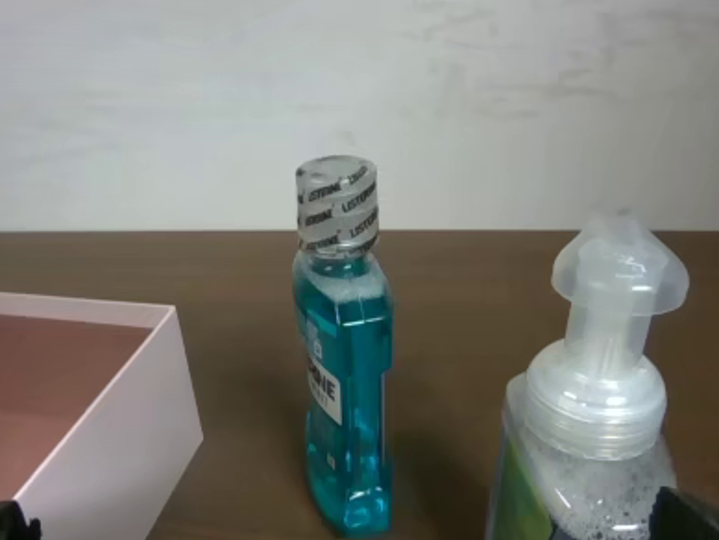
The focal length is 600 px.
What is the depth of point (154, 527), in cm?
30.6
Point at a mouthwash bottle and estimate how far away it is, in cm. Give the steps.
Location: (341, 282)
Opposite edges: (307, 349), (390, 342)
Size in pixels = √((390 - 307)² + (349 - 342)²) = 83 px
True size ≈ 3.5 cm
Depth = focal length · true size / size in pixels = 600 · 3.5 / 83 = 25.3 cm
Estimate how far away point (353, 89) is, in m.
0.558
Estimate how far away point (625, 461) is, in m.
0.178
